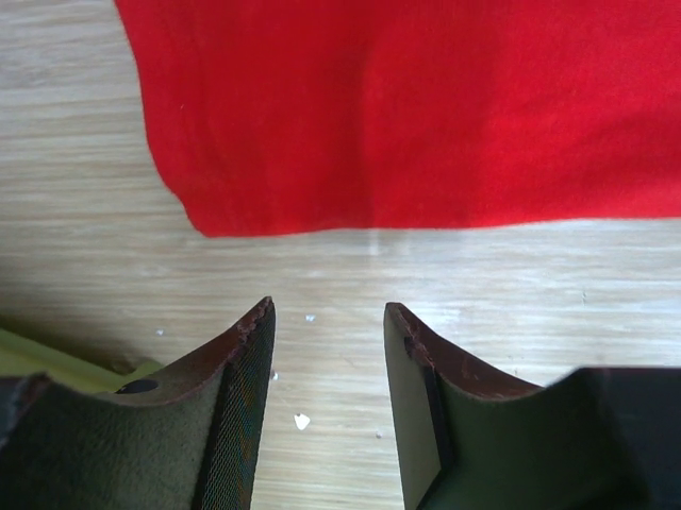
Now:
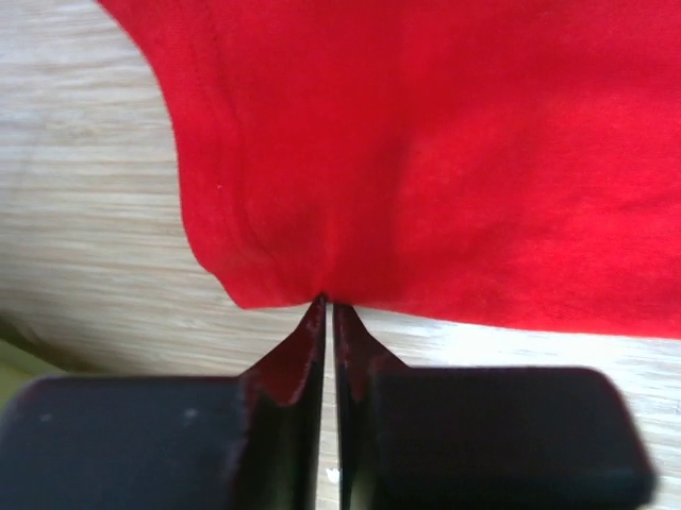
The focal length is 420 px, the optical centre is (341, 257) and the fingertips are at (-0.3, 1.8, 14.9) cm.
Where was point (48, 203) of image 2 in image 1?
[5, 152]
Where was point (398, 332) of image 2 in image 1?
[350, 253]
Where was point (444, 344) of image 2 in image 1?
[392, 261]
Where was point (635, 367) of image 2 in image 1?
[548, 261]
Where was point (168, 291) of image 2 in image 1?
[131, 238]
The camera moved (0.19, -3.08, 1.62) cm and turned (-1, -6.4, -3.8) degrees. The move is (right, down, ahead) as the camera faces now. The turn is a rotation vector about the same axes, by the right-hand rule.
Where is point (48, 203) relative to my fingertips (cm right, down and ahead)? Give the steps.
In image 1: (5, 152)
Lens distortion: small
With the camera's turn undone = (5, 152) rotated by (1, 6.4, 3.8) degrees = (82, 133)
Shift in y = 133 − 203 = -70 px
Pixels from centre = 133 − 257 = -124 px
Depth = (focal length × move down − pixels from centre × move ahead) ÷ shift = (420 × (-3.08) − (-124) × 1.62) ÷ (-70) = (-1293.6 − (-200.88)) ÷ (-70) = -1092.72 ÷ (-70) = 15.6 cm
Right of the camera ≈ -11.1 cm
Down from the camera ≈ -2.0 cm
Offset = (right, down, depth) − fingertips = (-11.1, -2.0, 15.6) − (-0.3, 1.8, 14.9) = (-10.8, -3.8, 0.7) cm
Between the fingers? no
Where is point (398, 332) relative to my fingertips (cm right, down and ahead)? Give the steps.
In image 1: (350, 253)
Lens distortion: small
With the camera's turn undone = (350, 253) rotated by (1, 6.4, 3.8) degrees = (398, 248)
Shift in y = 248 − 332 = -84 px
Pixels from centre = 248 − 257 = -9 px
Depth = (focal length × move down − pixels from centre × move ahead) ÷ shift = (420 × (-3.08) − (-9) × 1.62) ÷ (-84) = (-1293.6 − (-14.58)) ÷ (-84) = -1279.02 ÷ (-84) = 15.2 cm
Right of the camera = (x − centre x) × depth ÷ focal length = (398 − 341) × 15.2 ÷ 420 = 2.1 cm
Down from the camera = (y − centre y) × depth ÷ focal length = (332 − 257) × 15.2 ÷ 420 = 2.7 cm
Offset = (right, down, depth) − fingertips = (2.1, 2.7, 15.2) − (-0.3, 1.8, 14.9) = (2.4, 0.9, 0.3) cm
Between the fingers? maybe
